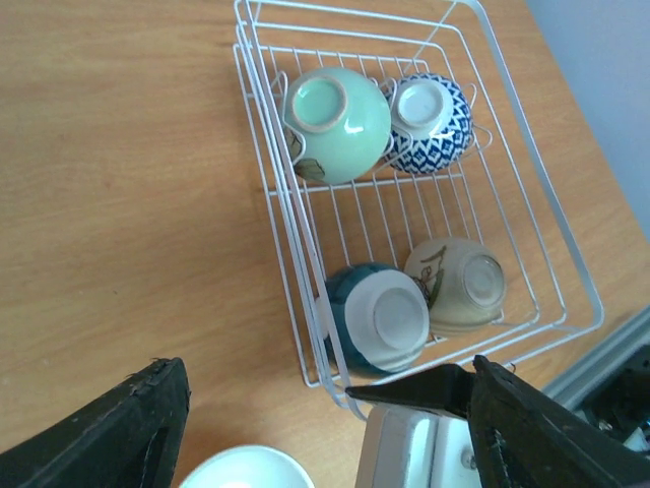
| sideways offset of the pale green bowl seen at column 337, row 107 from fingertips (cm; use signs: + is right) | 0.8 |
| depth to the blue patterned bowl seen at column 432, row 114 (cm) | 40.7 |
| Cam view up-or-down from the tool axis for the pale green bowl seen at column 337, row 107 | up |
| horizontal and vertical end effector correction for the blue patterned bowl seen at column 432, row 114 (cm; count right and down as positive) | [10.7, -1.1] |
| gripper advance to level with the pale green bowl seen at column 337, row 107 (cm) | 28.8 |
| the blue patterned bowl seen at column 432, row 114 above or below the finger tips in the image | above |
